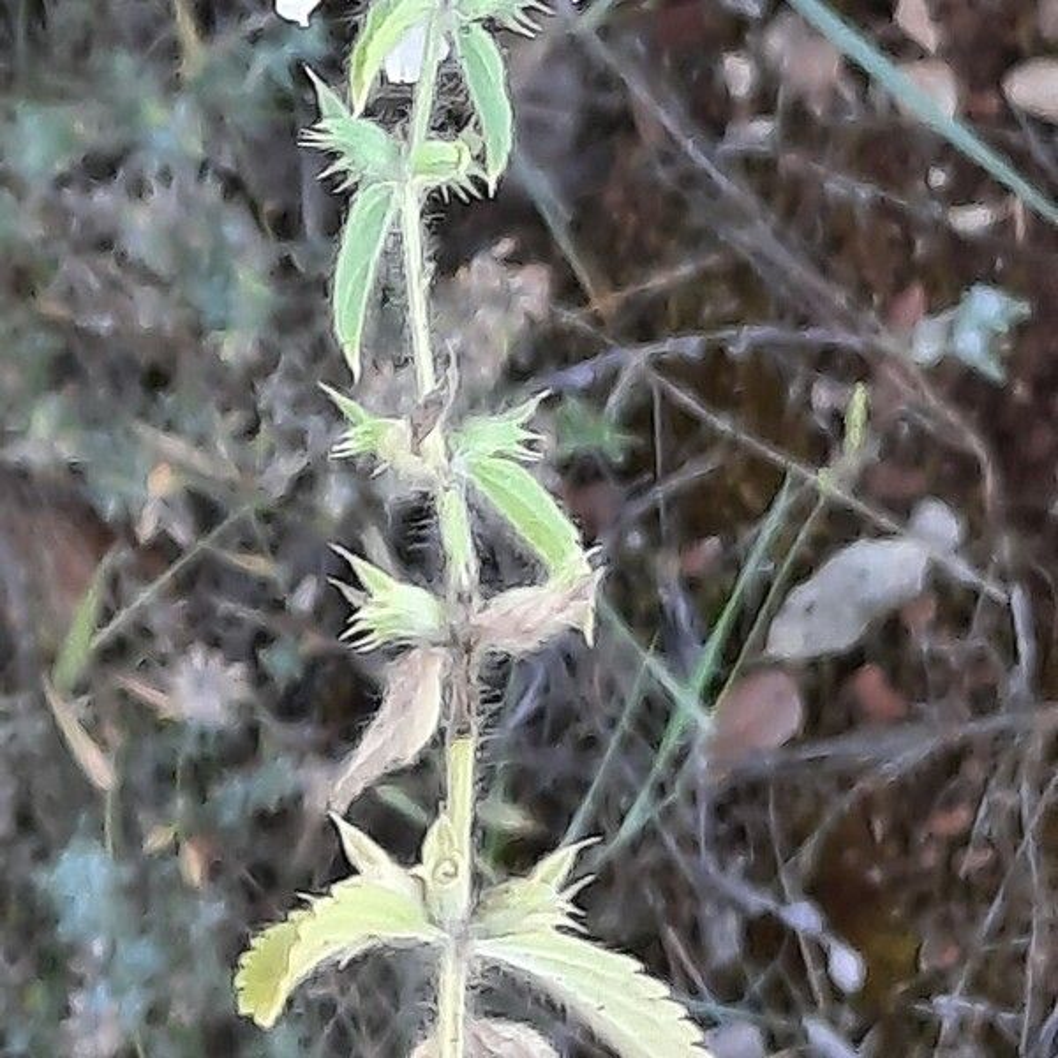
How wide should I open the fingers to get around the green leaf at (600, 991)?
0.8 cm
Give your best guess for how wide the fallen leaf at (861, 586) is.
1.1 cm
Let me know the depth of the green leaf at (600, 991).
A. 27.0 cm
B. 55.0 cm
A
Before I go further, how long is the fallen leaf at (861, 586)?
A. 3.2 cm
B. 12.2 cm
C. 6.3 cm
A
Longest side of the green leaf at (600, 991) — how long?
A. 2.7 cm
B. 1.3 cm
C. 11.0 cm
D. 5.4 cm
A
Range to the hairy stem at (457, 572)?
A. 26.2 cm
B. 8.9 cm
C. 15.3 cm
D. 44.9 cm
A
